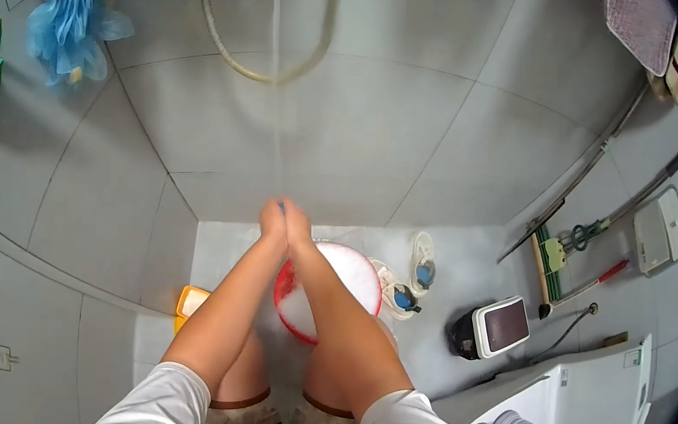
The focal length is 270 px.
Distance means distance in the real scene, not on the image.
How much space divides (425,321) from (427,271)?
0.21 m

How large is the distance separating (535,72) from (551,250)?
0.74 m

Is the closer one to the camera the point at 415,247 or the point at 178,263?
the point at 178,263

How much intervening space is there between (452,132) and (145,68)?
751 millimetres

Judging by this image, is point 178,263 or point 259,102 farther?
point 178,263

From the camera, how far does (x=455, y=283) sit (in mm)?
1034

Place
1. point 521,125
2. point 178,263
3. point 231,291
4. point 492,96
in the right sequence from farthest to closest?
point 178,263 → point 521,125 → point 492,96 → point 231,291

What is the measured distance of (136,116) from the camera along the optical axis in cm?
48.9

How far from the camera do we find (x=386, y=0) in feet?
1.20

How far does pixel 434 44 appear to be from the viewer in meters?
0.43

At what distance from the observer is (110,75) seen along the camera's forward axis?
0.35 meters

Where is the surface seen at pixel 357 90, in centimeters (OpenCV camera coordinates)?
(4.4, -26.1, 53.9)

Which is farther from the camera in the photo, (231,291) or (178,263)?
(178,263)

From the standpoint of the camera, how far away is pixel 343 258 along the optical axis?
922mm

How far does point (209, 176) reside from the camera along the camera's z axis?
2.531ft

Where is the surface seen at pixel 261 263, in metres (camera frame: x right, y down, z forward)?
(-0.127, 0.085, 0.427)

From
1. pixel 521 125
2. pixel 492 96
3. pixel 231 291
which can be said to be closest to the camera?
pixel 231 291

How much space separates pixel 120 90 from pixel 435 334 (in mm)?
1250

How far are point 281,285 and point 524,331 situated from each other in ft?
2.88

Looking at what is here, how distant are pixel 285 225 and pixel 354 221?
1.976 ft

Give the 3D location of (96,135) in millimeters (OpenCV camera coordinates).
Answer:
(-486, -155, 362)

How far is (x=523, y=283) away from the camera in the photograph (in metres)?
1.04

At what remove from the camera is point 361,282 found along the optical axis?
2.901 ft
